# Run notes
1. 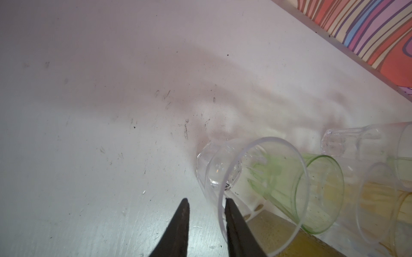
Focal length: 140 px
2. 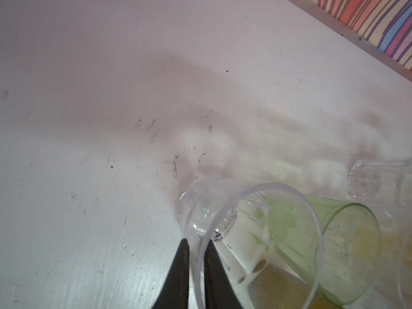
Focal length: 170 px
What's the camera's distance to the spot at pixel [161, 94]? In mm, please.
The spot at pixel [161, 94] sits about 160 mm away.

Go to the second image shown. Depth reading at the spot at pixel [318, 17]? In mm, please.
I'd estimate 244 mm.

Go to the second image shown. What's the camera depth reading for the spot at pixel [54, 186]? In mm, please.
About 132 mm from the camera.

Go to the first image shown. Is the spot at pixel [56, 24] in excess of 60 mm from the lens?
yes

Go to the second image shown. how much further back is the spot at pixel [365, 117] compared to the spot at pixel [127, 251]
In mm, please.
Around 111 mm, I think.

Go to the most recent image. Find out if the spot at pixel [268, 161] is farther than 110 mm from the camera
yes

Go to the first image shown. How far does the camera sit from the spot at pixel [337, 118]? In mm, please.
Around 275 mm.

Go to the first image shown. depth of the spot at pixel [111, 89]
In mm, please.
It's roughly 147 mm from the lens.

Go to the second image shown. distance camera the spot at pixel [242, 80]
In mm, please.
190 mm or so.

